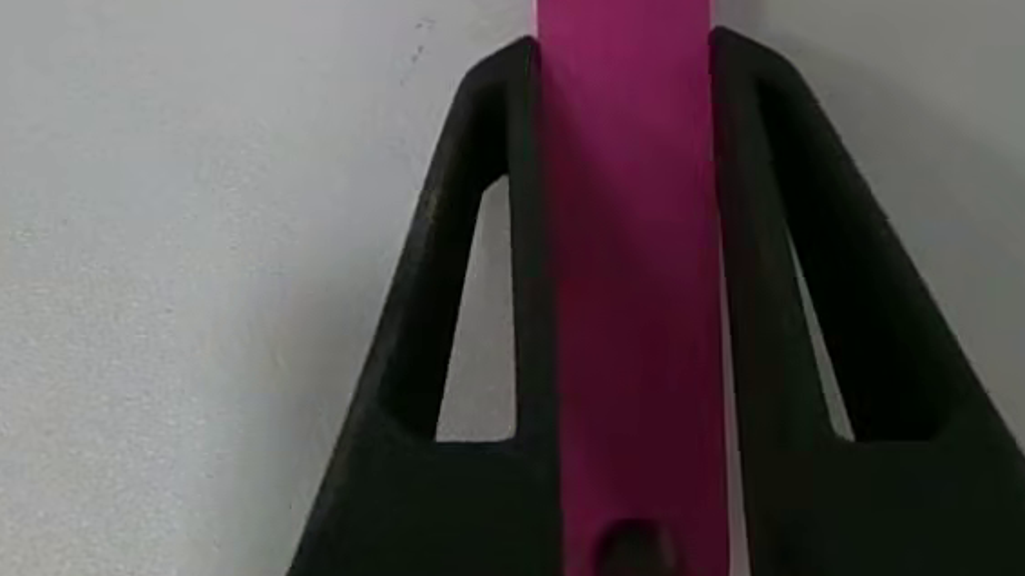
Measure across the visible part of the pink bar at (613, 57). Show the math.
True size ≈ 1.7 cm
Endpoints: (538, 60), (708, 54)
Apparent size = sqrt((708 - 538)^2 + (60 - 54)^2) = 170 px
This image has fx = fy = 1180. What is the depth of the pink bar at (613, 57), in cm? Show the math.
Distance from the camera = focal length * true size / apparent size = 1180 * 1.7 / 170 = 11.8 cm
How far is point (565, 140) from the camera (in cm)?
11.9
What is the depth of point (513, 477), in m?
0.081
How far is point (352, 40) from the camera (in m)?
0.131
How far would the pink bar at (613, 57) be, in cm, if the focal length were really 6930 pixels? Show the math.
Distance from the camera = focal length * true size / apparent size = 6930 * 1.7 / 170 = 69.3 cm
